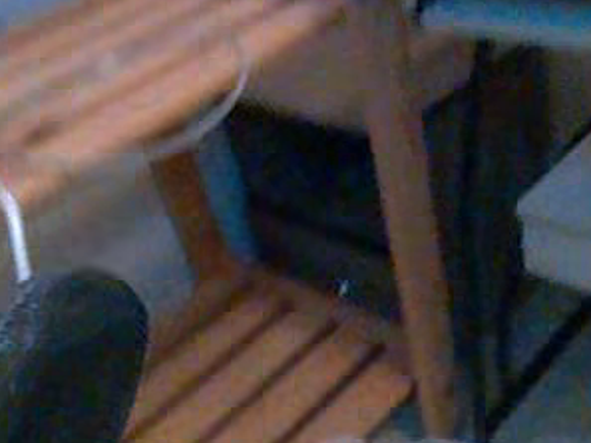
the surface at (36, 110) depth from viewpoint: 67.4 centimetres
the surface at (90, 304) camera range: 8.7 centimetres
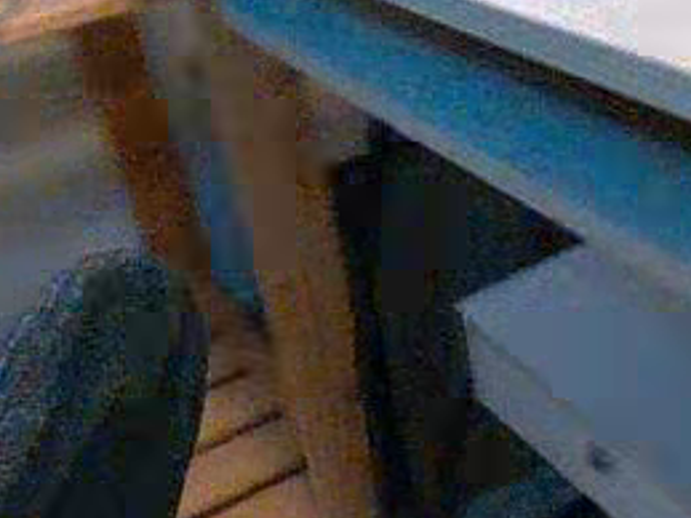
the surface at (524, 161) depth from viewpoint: 30.7 centimetres
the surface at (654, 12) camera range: 26.7 centimetres
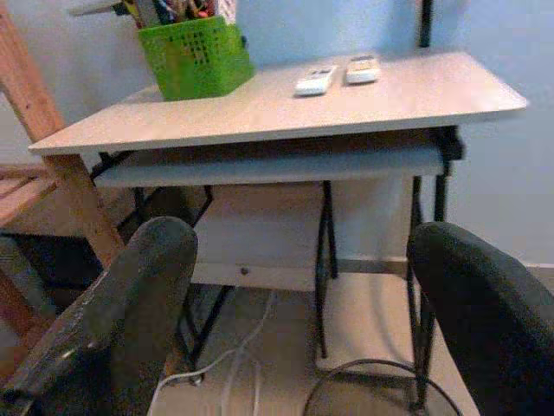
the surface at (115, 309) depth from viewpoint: 6.3 centimetres
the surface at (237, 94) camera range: 61.8 centimetres
